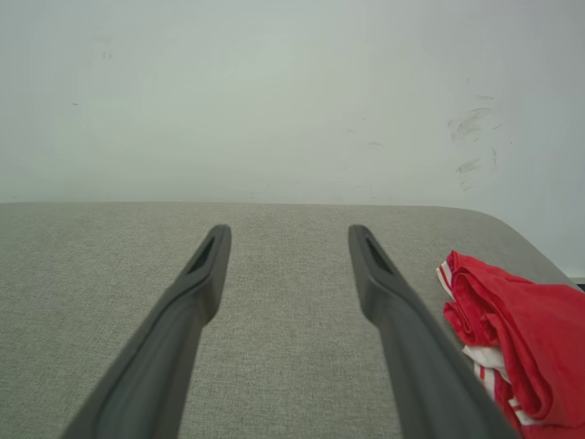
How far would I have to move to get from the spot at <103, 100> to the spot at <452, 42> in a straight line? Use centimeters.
About 71.4 cm
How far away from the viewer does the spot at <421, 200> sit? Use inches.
About 27.1 in
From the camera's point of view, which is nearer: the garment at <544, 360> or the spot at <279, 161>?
The garment at <544, 360>
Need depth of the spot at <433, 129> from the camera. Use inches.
About 24.2 in
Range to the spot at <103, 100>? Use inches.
About 24.7 in
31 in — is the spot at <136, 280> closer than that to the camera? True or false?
True
